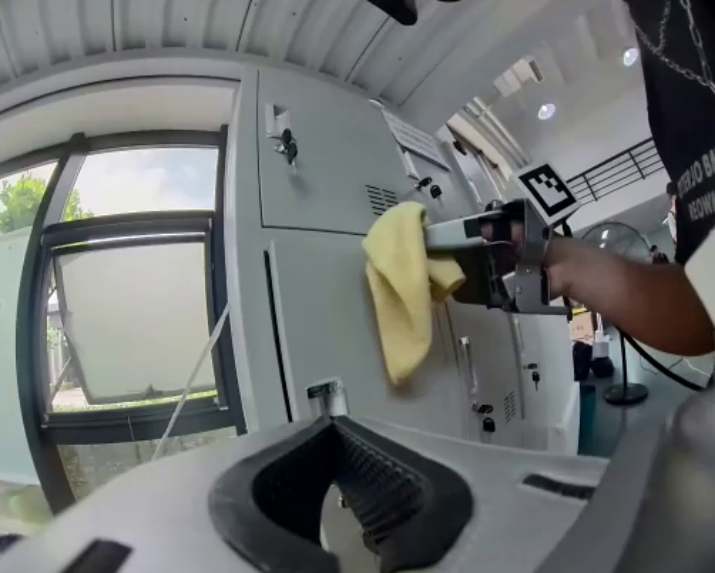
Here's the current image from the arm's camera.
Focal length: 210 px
Give me the depth of the spot at (x=254, y=335). Give it in cm. Leave out the unit.
Answer: 19.1
Can you tell how far the cloth at (x=402, y=291) is from the camera in cm? Leave out the unit.
Answer: 20.9
The spot at (x=207, y=422) or the spot at (x=237, y=154): which one is farther away from the camera?
Answer: spot at (x=207, y=422)
